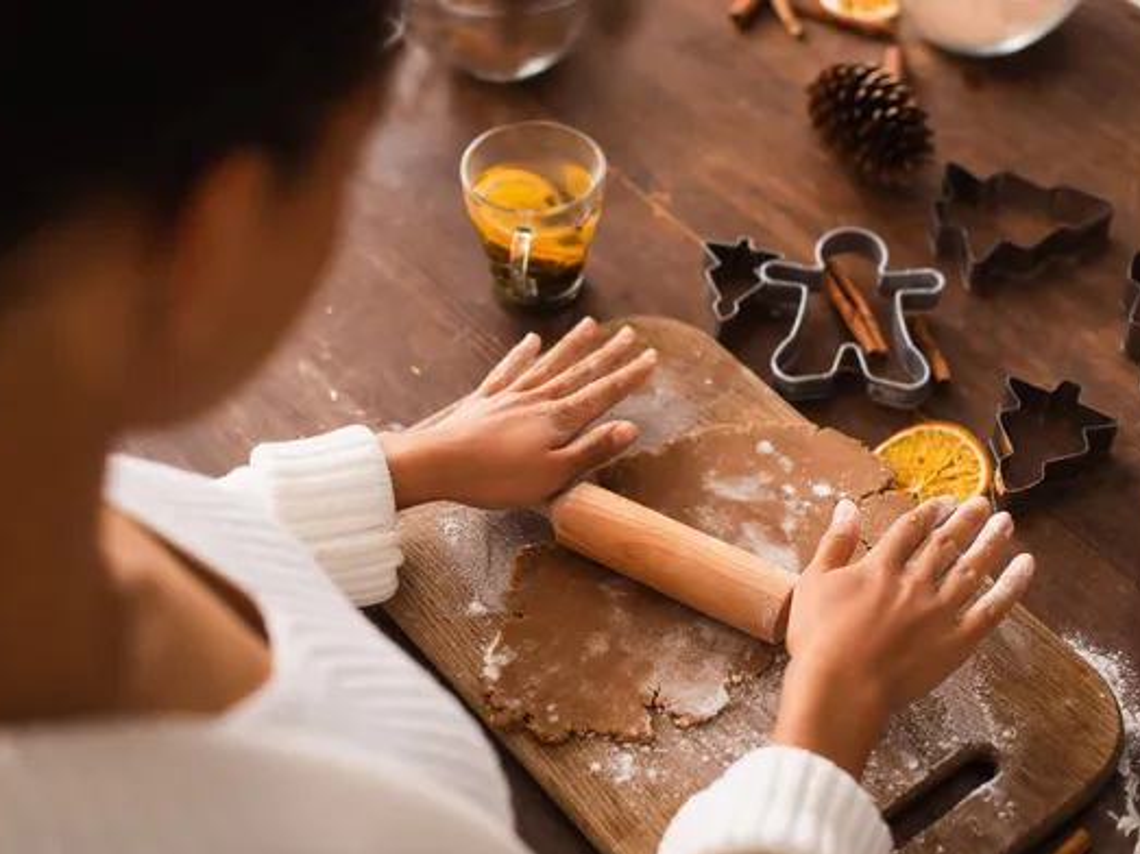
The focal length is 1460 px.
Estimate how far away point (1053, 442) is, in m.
1.06
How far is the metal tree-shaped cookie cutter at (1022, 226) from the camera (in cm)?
120.5
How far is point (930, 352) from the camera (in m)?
1.14
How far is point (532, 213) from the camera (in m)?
1.17
